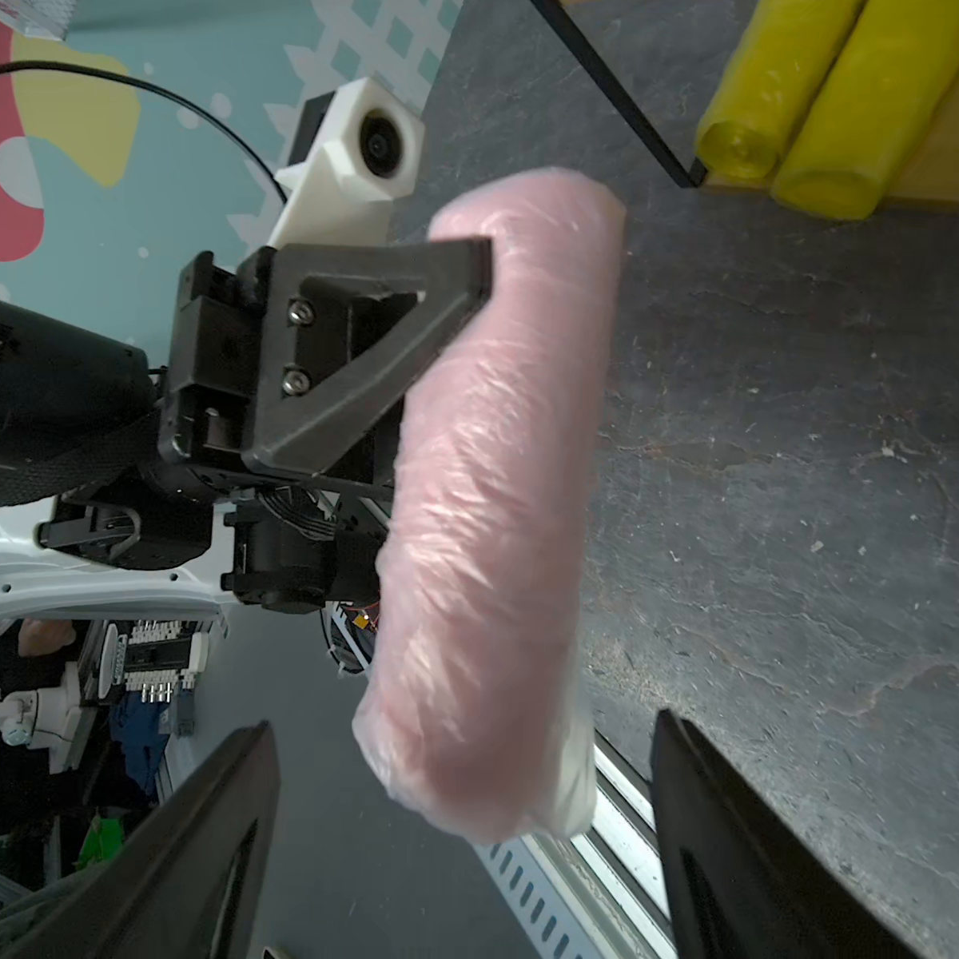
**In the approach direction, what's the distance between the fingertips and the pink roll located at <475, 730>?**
0.5 inches

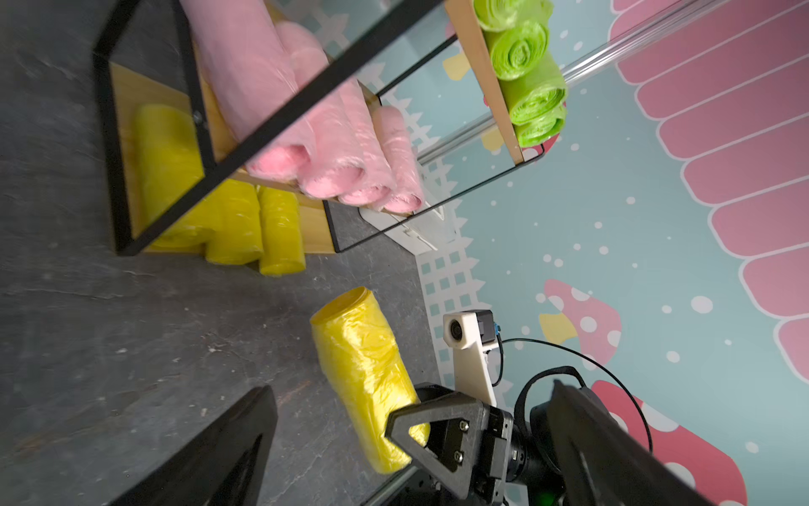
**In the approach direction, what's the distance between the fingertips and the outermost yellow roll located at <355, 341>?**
3.3 inches

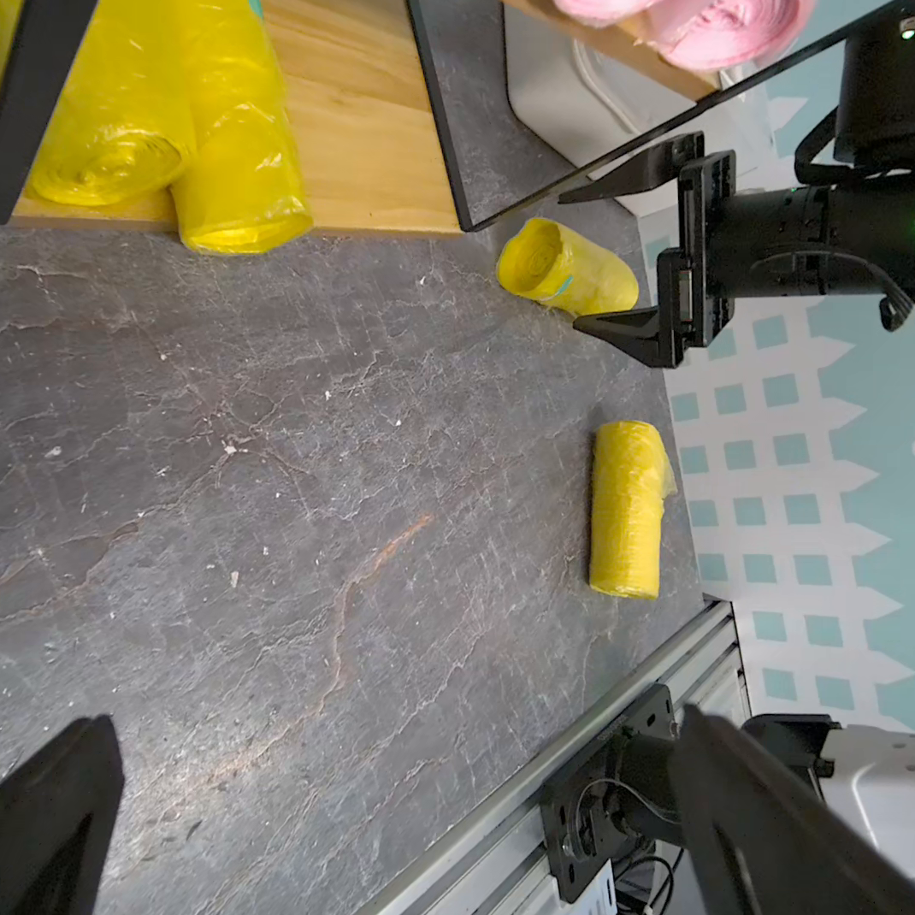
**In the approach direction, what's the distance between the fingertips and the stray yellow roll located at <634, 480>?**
12.4 inches

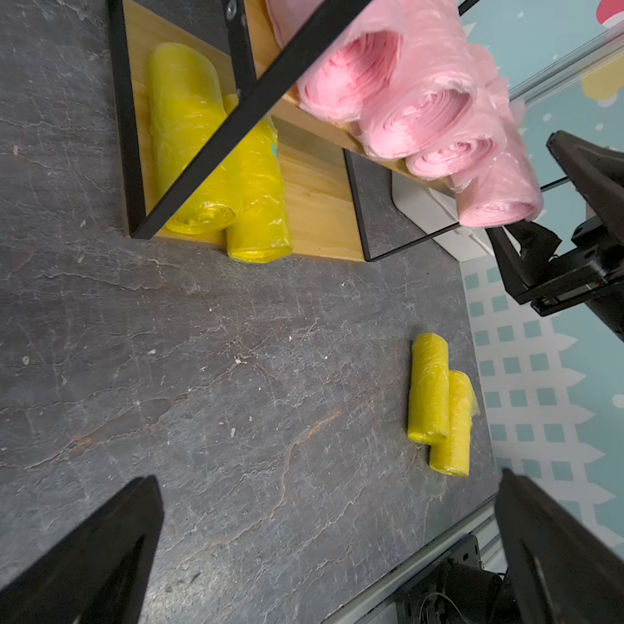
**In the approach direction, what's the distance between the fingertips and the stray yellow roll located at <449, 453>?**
10.0 inches

